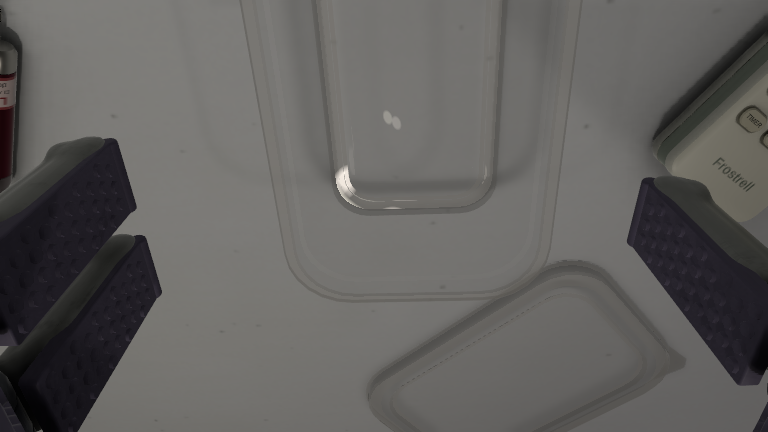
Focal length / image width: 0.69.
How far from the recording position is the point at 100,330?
0.373ft

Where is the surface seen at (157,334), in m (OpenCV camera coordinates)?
(-0.124, 0.065, 0.296)

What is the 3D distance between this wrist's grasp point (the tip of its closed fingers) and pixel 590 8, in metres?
0.13

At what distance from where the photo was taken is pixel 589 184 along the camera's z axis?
240 mm

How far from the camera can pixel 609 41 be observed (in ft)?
0.68

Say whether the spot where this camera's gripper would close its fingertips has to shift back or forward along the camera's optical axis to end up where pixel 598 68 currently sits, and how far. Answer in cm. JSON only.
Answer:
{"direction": "forward", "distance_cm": 8.1}

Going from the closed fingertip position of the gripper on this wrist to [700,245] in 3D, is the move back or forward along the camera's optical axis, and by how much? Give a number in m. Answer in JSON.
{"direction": "back", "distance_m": 0.027}

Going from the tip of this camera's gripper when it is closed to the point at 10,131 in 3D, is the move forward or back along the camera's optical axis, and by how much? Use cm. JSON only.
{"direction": "forward", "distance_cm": 9.5}

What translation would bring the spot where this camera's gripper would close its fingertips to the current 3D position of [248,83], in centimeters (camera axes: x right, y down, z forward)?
(-5.6, -5.4, 8.9)

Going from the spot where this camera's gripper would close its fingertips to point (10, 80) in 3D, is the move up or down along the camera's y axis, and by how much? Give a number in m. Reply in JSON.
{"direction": "up", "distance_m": 0.054}

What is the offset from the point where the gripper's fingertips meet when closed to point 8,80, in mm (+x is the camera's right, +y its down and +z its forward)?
(-150, -54, 82)

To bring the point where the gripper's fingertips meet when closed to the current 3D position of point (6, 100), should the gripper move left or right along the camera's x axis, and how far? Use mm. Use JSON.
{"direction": "left", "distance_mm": 154}

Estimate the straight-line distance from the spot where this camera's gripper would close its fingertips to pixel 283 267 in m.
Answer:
0.15

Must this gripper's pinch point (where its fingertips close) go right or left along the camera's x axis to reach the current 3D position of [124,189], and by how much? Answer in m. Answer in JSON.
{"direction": "left", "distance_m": 0.061}

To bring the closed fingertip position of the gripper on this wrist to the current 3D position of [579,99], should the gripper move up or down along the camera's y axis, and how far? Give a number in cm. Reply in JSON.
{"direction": "up", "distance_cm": 4.7}

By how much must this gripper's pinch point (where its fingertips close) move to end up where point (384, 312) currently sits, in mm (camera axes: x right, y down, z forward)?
(0, 51, 150)

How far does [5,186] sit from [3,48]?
64 mm

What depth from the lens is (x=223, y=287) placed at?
277 mm
